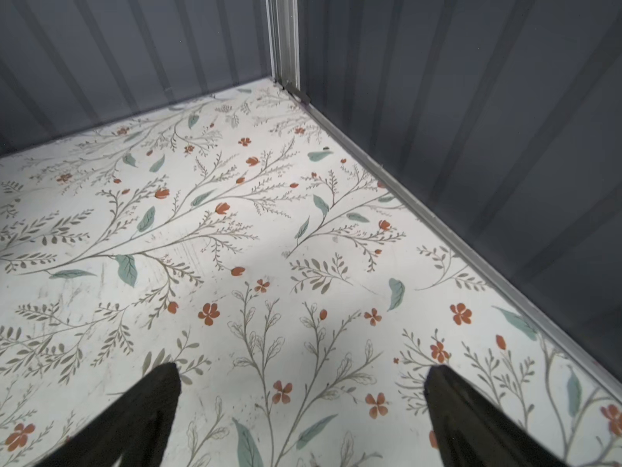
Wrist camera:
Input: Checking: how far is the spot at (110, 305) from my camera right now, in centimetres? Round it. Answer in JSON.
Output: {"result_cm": 21}
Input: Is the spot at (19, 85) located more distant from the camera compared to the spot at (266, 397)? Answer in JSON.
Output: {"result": true}
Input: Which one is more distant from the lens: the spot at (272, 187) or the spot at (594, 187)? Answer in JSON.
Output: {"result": "spot at (272, 187)"}
